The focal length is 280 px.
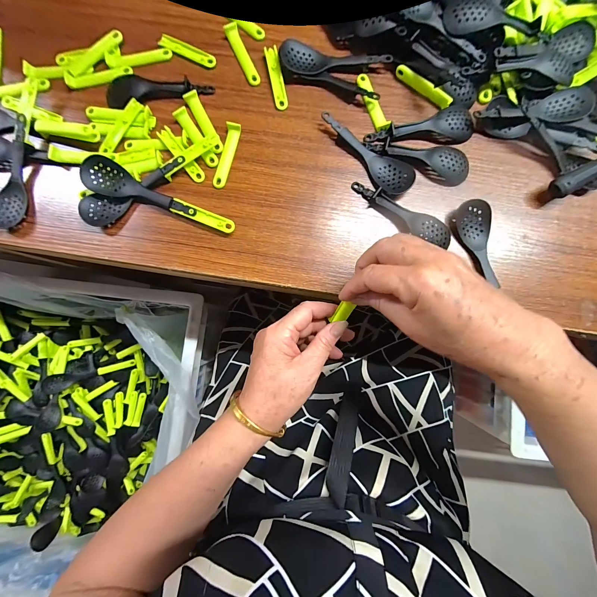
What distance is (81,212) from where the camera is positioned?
1.025 feet

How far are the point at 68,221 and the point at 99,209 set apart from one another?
0.044 metres

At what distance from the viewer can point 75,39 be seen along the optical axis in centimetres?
33.2

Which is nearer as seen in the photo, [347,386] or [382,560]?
[382,560]

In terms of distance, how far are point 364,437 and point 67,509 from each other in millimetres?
723

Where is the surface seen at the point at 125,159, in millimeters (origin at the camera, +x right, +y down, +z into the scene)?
(-204, -163, 324)

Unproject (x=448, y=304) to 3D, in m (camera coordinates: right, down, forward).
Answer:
(0.105, 0.004, 0.193)

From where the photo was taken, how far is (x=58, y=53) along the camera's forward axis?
13.21 inches

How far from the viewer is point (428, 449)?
422 millimetres

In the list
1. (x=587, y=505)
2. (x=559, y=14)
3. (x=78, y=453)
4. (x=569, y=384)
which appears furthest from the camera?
(x=78, y=453)

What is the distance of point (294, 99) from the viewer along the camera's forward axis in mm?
333

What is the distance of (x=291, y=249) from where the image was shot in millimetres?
317

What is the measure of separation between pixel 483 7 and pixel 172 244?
420 mm

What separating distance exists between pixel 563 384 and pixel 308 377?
18.5 cm

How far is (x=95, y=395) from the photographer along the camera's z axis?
62.2 cm

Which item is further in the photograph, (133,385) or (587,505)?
(133,385)

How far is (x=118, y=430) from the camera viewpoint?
2.034 feet

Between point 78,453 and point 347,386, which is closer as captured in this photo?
point 347,386

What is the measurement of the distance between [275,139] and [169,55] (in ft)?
0.562

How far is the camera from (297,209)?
0.322 m

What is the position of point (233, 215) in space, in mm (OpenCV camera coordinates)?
(-76, -97, 320)

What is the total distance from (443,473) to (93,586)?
42.3 centimetres

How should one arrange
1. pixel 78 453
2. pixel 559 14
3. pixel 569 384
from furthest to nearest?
pixel 78 453
pixel 559 14
pixel 569 384
